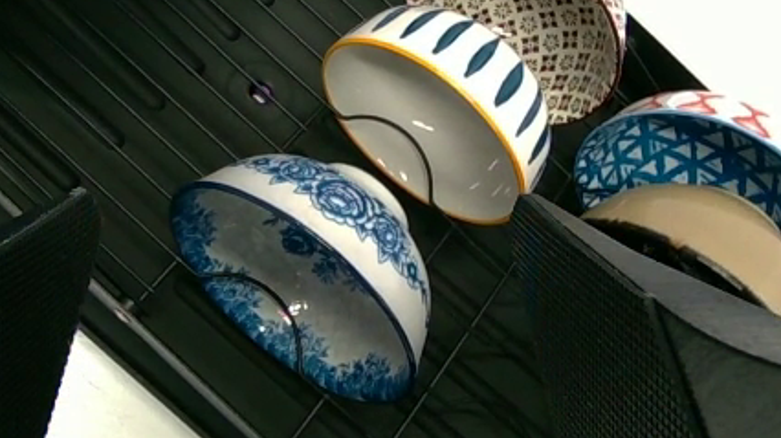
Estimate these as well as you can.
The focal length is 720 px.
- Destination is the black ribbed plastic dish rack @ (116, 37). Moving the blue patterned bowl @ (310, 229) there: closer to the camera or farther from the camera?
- Farther
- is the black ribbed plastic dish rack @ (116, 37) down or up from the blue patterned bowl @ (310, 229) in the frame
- Up
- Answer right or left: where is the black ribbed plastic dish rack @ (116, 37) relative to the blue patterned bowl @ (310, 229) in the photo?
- Left
